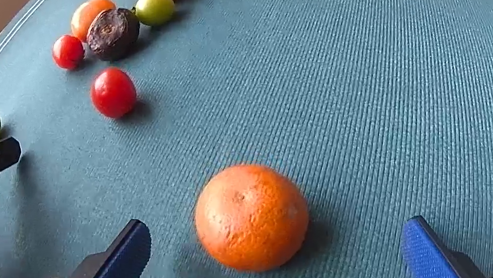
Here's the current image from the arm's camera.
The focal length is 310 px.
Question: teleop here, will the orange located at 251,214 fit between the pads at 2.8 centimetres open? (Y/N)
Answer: N

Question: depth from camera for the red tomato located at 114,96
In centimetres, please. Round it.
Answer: Around 16 centimetres

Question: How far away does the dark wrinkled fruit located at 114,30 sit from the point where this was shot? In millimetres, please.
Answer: Around 194 millimetres

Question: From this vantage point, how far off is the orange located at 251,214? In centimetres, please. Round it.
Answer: Around 10 centimetres

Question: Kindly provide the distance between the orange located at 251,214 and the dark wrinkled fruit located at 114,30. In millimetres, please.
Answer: Around 177 millimetres

